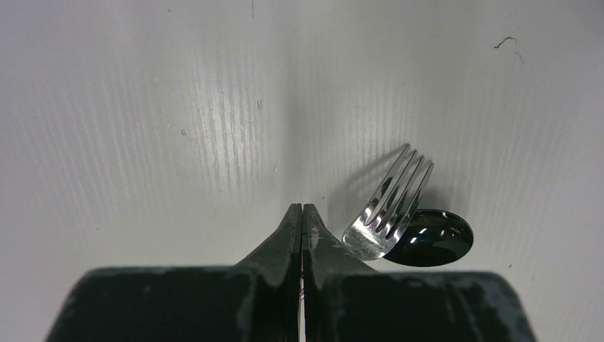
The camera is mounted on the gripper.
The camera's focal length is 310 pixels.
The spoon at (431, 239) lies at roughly 167 mm from the camera.
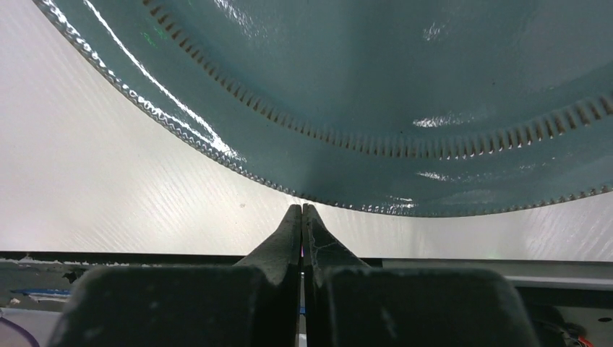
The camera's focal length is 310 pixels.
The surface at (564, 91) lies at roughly 95 mm from the camera.
